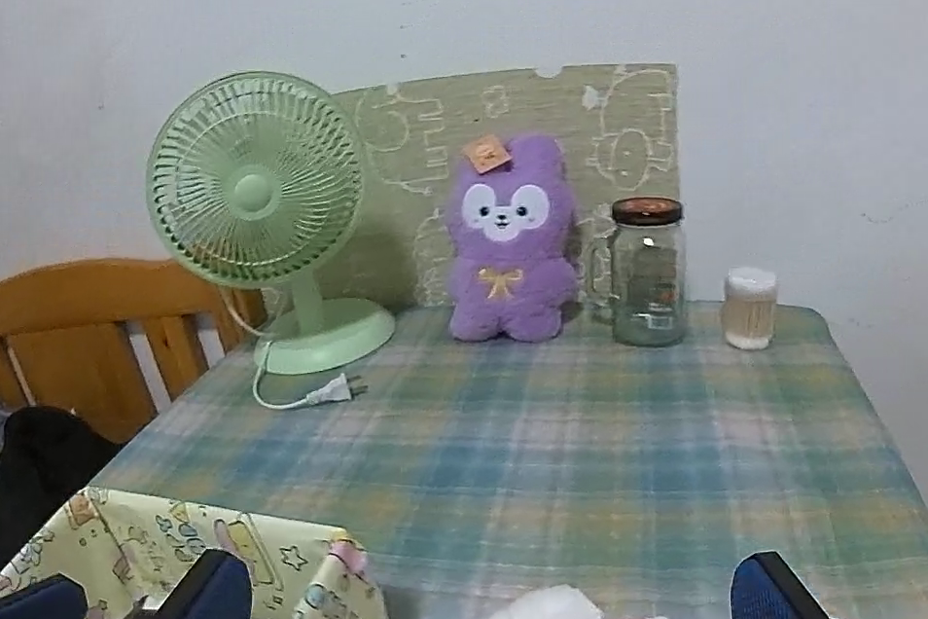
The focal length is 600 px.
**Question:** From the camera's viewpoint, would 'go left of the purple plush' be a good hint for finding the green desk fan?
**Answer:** yes

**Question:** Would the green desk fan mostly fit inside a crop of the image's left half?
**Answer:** yes

